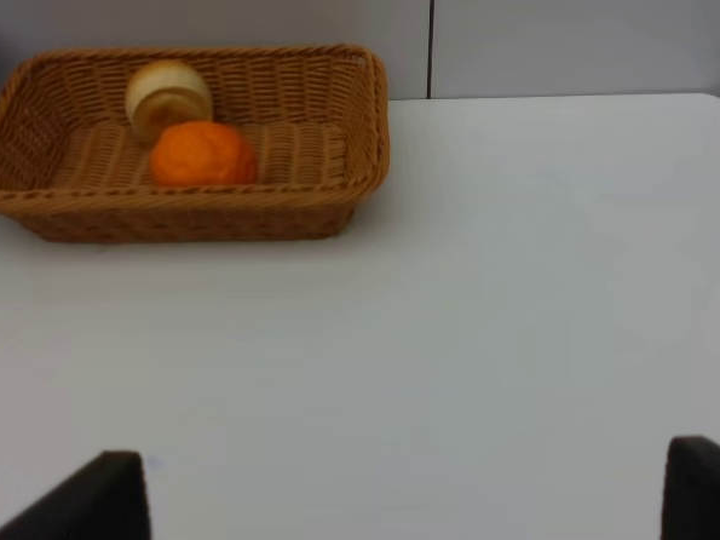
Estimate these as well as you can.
Do you need to move left to be aligned with the light tan basket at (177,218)? Answer yes or no. -> Yes.
How far into the scene is the light tan basket, counting from the camera in millimetres? -> 509
